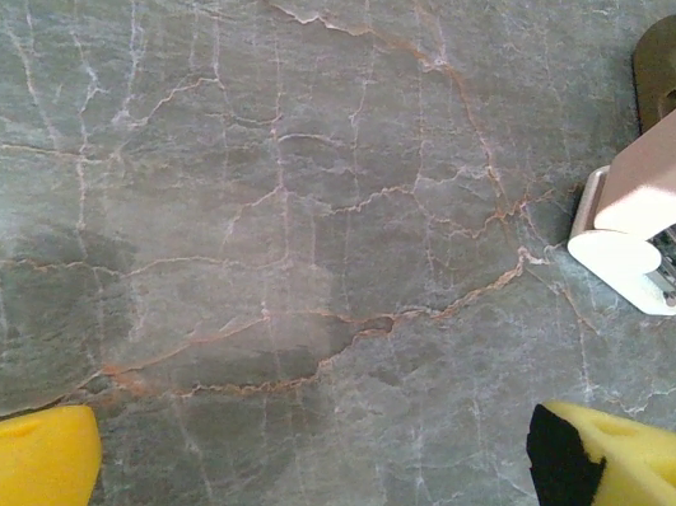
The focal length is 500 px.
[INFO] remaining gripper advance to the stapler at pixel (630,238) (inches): 2.6
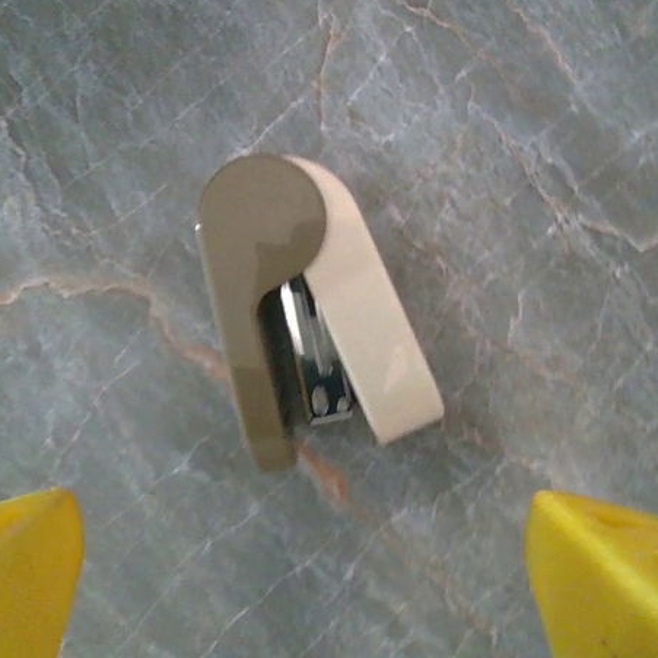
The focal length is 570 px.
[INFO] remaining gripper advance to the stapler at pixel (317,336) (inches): 1.4
